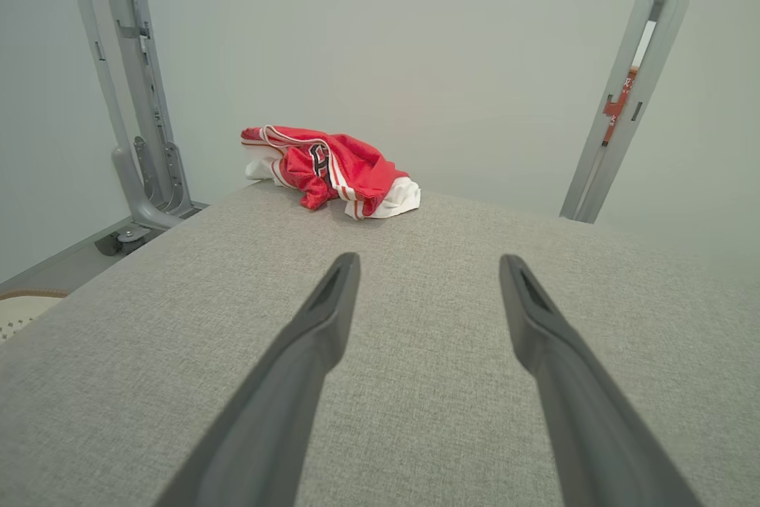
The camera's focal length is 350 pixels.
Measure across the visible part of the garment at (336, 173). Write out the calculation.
Actual size ≈ 22.2 cm
Edge pixels: (252, 154), (419, 192)
Size in pixels = √((419 − 252)² + (192 − 154)²) = 171 px
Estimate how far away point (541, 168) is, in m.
0.738
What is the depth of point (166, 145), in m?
0.876
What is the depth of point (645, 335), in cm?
27.6
